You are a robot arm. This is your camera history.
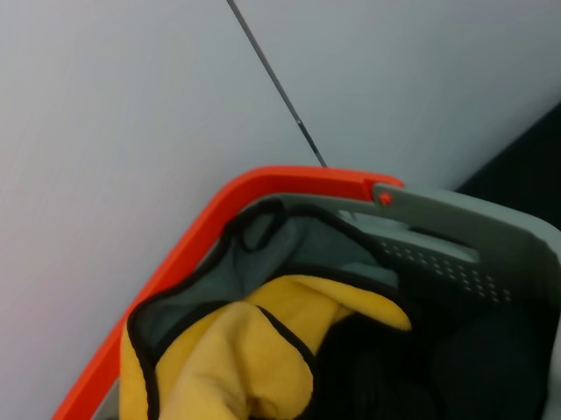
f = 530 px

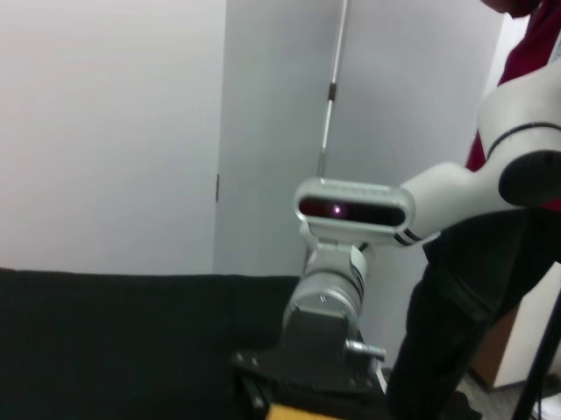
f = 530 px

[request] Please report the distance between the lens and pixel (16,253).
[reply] 75.0 cm
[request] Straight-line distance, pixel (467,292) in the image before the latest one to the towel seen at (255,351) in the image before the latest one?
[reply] 16.6 cm
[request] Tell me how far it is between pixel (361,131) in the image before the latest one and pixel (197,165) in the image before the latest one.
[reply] 16.6 cm
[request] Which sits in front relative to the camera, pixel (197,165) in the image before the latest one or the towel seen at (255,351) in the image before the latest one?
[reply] The towel seen at (255,351) in the image before the latest one
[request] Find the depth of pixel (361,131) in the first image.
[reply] 52.3 cm
